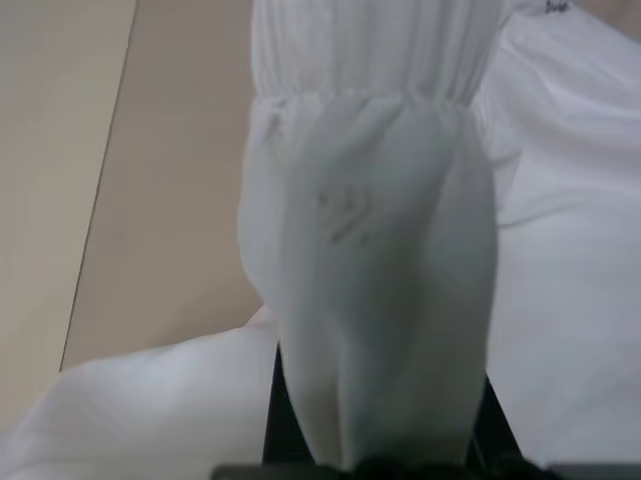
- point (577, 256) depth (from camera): 183 mm.
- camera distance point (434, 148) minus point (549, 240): -99 mm.
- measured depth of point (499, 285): 187 mm.
